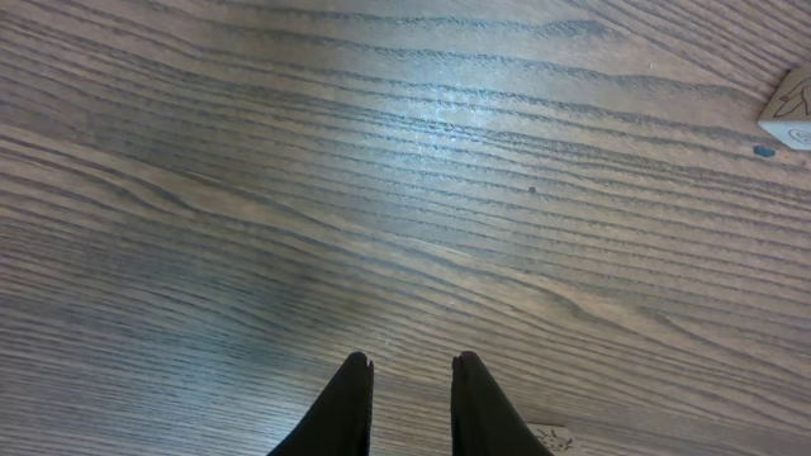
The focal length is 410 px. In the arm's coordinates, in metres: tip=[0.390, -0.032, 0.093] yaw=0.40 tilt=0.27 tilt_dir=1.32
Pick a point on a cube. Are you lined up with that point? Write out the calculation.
Cube: at (783, 120)
Where the gripper would land: (369, 249)
Gap right in the picture ≈ 0.197 m
Gap up in the picture ≈ 0.061 m
Picture right, in the arm's axes = (cos(yaw), sin(yaw)) = (cos(0.40), sin(0.40)) = (0.921, 0.389)
Picture up, in the arm's axes = (-sin(yaw), cos(yaw)) = (-0.389, 0.921)
Move = gap right × picture right + gap up × picture up = 0.197 × (0.921, 0.389) + 0.061 × (-0.389, 0.921) = (0.158, 0.133) m
New position = tip + move = (0.390, -0.032) + (0.158, 0.133) = (0.548, 0.101) m
Length of the move = √(0.158² + 0.133²) = 0.207 m
Lined up (within 0.02 m)? 0.207 ≥ 0.02, so no
